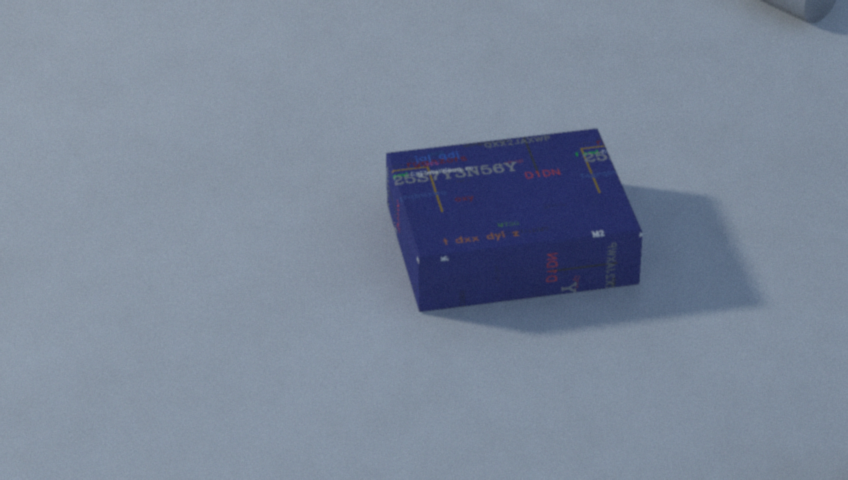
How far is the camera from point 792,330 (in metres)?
0.887

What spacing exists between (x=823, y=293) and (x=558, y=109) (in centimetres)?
15.8

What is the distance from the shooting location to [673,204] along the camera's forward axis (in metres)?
0.950

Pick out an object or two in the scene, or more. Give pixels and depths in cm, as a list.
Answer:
- box (512, 219): 89.8 cm

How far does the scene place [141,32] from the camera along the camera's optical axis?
105.5 cm

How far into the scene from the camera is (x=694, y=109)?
39.49 inches

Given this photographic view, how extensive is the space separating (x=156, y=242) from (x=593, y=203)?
174mm

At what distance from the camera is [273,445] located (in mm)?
839

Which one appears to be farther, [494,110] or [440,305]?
[494,110]

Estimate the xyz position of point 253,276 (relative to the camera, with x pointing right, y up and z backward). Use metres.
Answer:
(-0.066, -0.014, -0.915)

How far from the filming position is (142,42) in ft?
3.439

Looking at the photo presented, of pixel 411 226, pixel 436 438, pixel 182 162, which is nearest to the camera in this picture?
pixel 436 438

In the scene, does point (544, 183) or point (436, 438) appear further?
point (544, 183)

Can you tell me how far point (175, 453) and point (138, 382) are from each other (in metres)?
0.042

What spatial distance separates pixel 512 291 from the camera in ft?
2.947

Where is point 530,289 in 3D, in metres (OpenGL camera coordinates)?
(0.041, -0.019, -0.899)

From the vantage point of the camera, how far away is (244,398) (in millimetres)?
859

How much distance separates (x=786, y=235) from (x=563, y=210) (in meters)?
0.095
